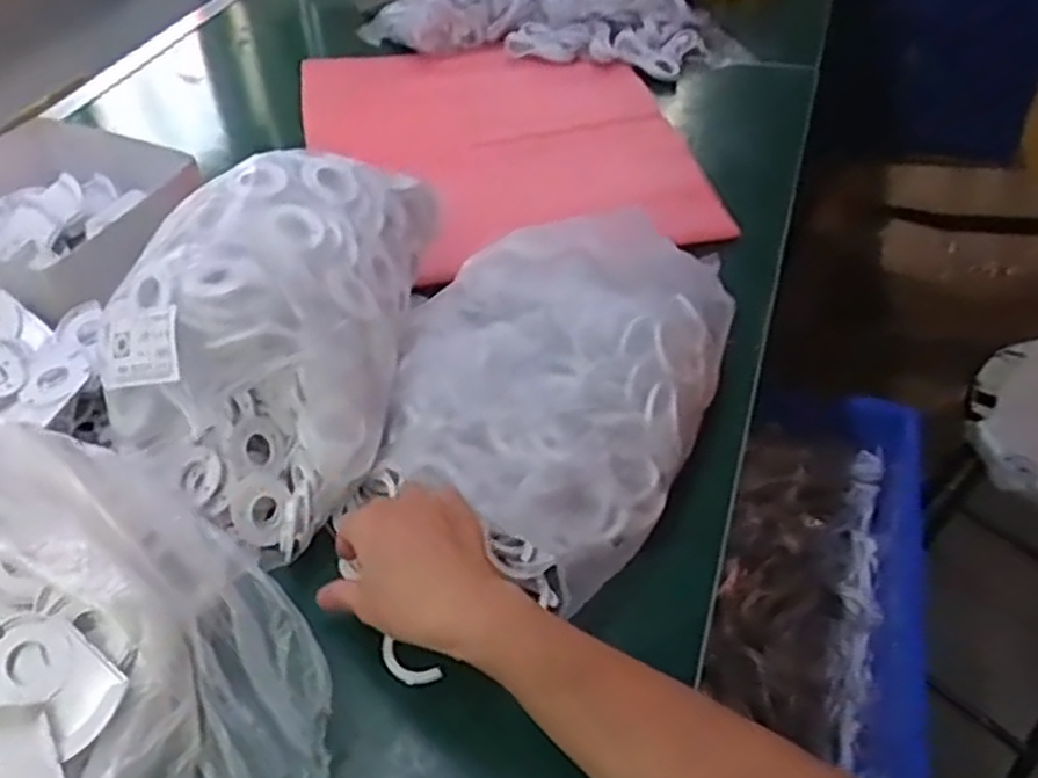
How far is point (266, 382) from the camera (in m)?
0.559
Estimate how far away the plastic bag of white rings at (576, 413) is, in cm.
60.6
